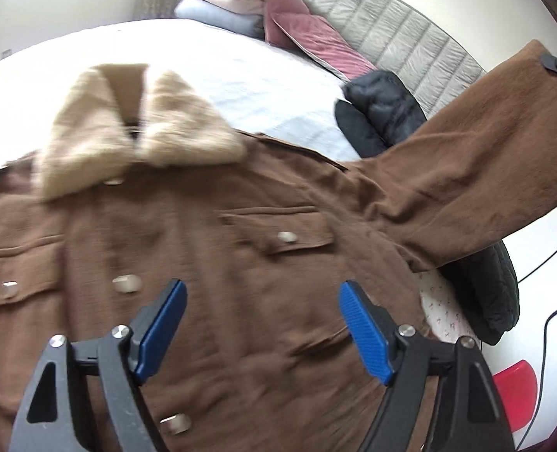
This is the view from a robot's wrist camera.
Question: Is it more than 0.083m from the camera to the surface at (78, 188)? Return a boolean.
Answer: true

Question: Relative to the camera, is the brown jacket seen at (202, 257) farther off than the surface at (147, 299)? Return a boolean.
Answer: true

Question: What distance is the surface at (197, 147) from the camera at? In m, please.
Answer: approx. 0.24m

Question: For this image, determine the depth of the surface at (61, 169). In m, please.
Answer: approx. 0.15m

